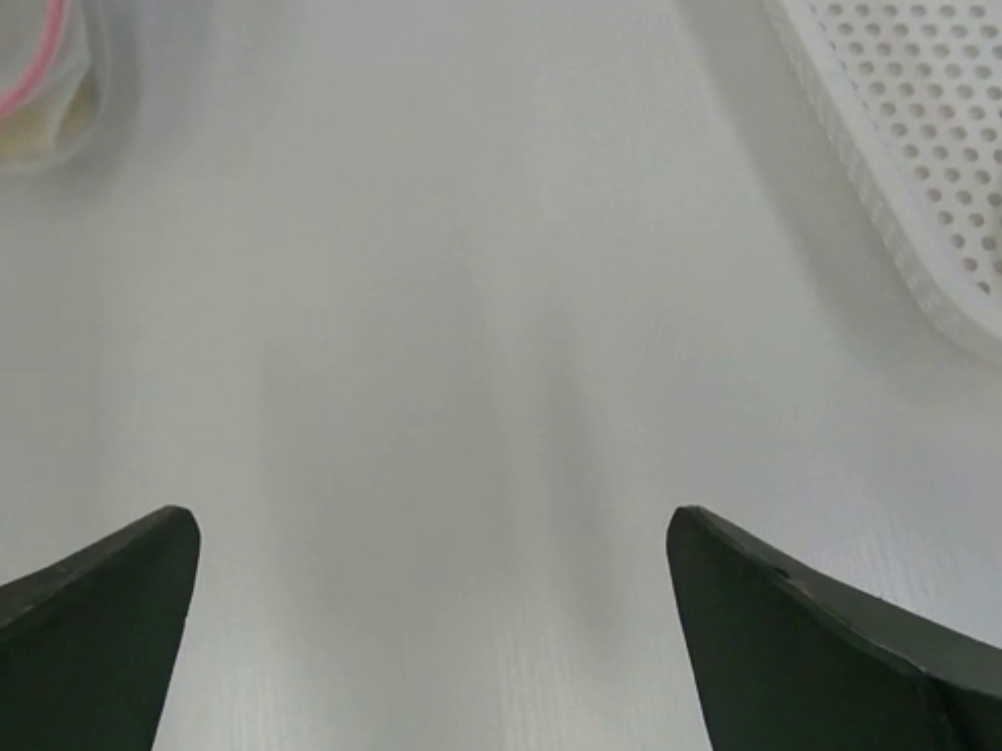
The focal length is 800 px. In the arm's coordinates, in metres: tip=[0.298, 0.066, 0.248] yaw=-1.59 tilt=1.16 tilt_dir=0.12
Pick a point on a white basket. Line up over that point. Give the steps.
White basket: pixel (886, 7)
Spot straight below the gripper: (578, 584)
Error right in the image ≈ 0.158 m
Error up in the image ≈ 0.267 m
Image right, in the arm's axes = (cos(yaw), sin(yaw)) = (cos(-1.59), sin(-1.59)) = (-0.019, -1.000)
Image up, in the arm's axes = (-sin(yaw), cos(yaw)) = (1.000, -0.019)
Move = error right · image right + error up · image up = 0.158 · (-0.019, -1.000) + 0.267 · (1.000, -0.019) = (0.264, -0.163) m
Goal = tip + move = (0.298, 0.066) + (0.264, -0.163) = (0.562, -0.097) m
Length of the move = √(0.264² + (-0.163)²) = 0.310 m
Lined up before moving (within 0.02 m)? 0.310 ≥ 0.02, so no
